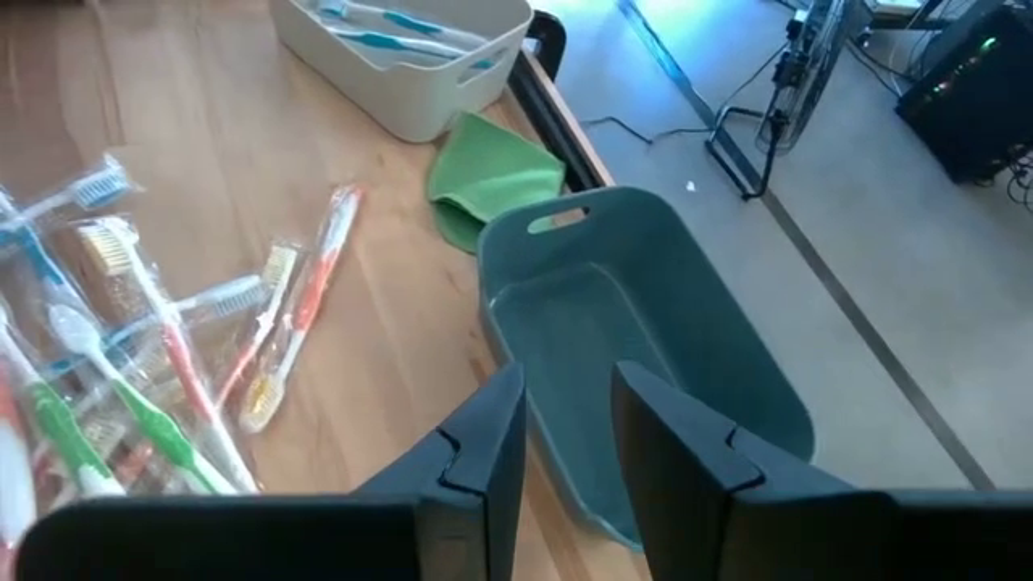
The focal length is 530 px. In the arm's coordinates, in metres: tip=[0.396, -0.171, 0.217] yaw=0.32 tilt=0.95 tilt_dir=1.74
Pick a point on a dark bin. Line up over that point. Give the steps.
Dark bin: pixel (646, 325)
Going straight down, the gripper lands at: (461, 537)
Error right in the picture ≈ 0.125 m
Error up in the picture ≈ 0.147 m
Picture right, in the arm's axes = (cos(yaw), sin(yaw)) = (cos(0.32), sin(0.32)) = (0.949, 0.315)
Picture up, in the arm's axes = (-sin(yaw), cos(yaw)) = (-0.315, 0.949)
Move = error right · picture right + error up · picture up = 0.125 · (0.949, 0.315) + 0.147 · (-0.315, 0.949) = (0.072, 0.179) m
Target = tip + move = (0.396, -0.171) + (0.072, 0.179) = (0.468, 0.008) m
Length of the move = √(0.072² + 0.179²) = 0.193 m
Already lined up (within 0.02 m)? 0.193 ≥ 0.02, so no
